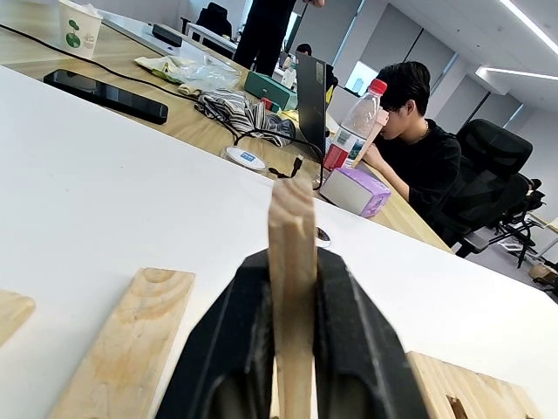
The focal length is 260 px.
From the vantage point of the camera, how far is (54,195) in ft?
0.703

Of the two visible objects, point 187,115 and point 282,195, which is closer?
point 282,195

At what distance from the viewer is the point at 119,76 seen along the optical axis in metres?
0.508

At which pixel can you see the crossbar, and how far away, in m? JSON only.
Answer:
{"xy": [292, 262], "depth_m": 0.065}

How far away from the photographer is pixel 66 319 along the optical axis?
14.9 cm

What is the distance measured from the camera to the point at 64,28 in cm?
47.7

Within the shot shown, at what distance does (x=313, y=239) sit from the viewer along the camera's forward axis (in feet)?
0.211

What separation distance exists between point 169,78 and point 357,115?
0.447 m

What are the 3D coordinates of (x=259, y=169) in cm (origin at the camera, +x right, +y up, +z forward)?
(-4.9, 10.7, 46.2)

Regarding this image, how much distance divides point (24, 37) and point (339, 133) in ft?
1.960

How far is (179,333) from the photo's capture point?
0.174 m

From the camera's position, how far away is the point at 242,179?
0.385 m

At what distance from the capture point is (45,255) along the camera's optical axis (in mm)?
174

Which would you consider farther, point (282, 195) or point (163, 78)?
point (163, 78)

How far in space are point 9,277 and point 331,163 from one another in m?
0.536

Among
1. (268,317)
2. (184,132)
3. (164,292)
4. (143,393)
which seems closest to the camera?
(268,317)

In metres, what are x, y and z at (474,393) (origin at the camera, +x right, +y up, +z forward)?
(0.154, -0.134, 0.216)

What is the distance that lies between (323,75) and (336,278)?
0.706m
